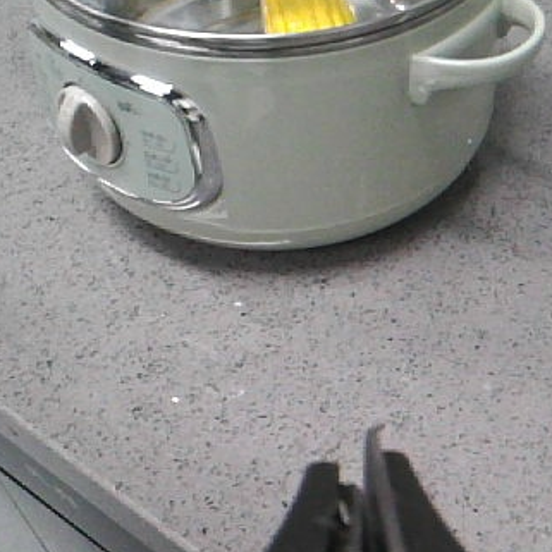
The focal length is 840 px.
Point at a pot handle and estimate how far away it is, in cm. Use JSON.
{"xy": [435, 71], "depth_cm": 36.5}
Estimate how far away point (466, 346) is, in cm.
41.6
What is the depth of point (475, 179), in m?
0.496
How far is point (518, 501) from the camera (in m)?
0.363
